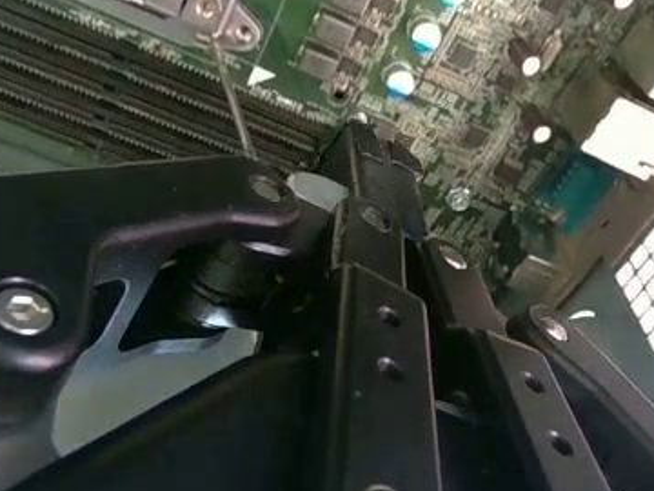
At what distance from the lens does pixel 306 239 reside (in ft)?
0.38

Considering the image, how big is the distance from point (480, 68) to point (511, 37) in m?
0.01

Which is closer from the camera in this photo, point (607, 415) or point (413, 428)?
point (413, 428)

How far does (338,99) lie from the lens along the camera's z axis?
21.0 cm

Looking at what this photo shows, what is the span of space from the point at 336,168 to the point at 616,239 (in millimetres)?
98

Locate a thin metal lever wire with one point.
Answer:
[233,93]

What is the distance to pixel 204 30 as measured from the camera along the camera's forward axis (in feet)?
0.64

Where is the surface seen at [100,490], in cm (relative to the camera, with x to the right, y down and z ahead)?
(-1.9, 2.1, 6.1)

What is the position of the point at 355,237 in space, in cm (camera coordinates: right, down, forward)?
(0.4, -0.1, 11.2)

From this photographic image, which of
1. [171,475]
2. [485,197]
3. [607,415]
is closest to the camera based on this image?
[171,475]

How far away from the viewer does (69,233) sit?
81 mm

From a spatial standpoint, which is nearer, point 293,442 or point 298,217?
point 293,442

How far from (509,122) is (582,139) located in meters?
0.03

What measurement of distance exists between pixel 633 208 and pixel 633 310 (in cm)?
3.0

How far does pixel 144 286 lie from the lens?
9.6 cm

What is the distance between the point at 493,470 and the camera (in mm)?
84

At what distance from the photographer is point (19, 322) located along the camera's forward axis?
0.222 feet

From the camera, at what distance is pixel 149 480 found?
6.5 centimetres
